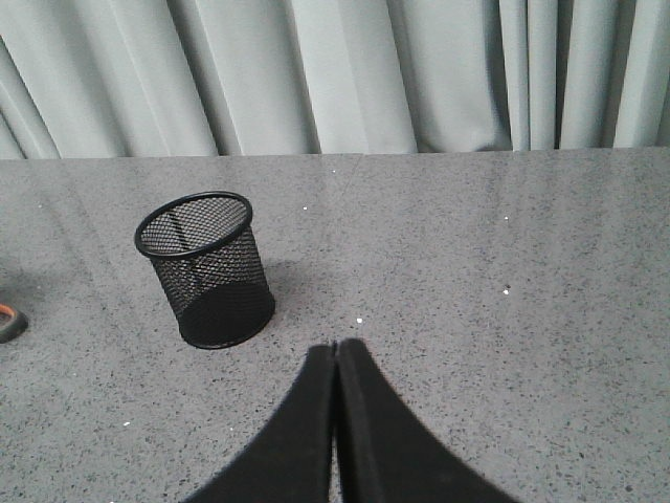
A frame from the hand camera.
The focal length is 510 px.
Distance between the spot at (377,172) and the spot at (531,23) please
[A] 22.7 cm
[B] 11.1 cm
A
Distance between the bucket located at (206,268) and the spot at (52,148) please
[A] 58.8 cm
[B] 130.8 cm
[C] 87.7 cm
A
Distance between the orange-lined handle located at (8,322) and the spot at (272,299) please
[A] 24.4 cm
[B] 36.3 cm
A
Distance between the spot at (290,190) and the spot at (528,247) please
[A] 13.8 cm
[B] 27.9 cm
B
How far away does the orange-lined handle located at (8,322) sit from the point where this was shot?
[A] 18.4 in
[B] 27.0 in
A
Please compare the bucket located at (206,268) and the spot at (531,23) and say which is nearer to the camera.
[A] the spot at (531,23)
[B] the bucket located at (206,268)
B
